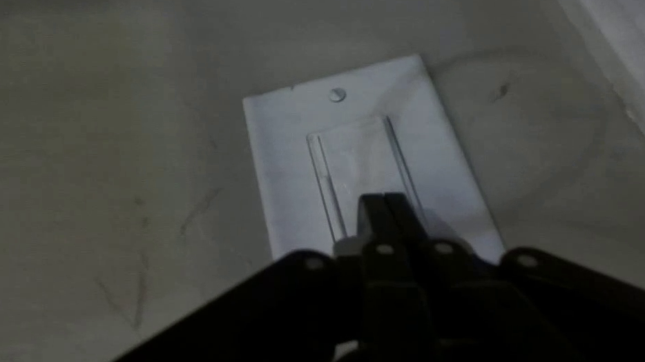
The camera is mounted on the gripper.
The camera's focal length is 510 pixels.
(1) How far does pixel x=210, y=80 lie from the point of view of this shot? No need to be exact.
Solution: 23 centimeters, roughly.
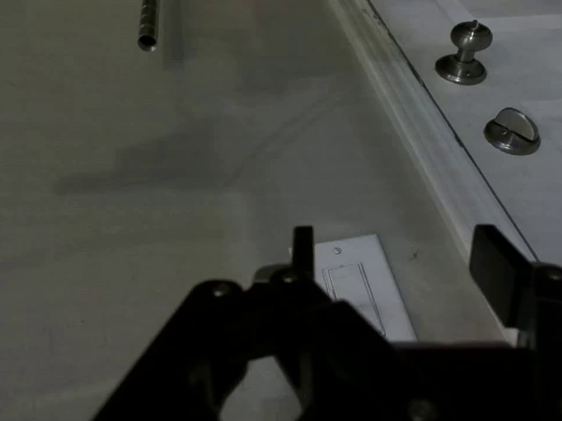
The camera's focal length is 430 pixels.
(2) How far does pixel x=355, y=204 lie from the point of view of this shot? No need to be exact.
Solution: 40 centimeters, roughly.
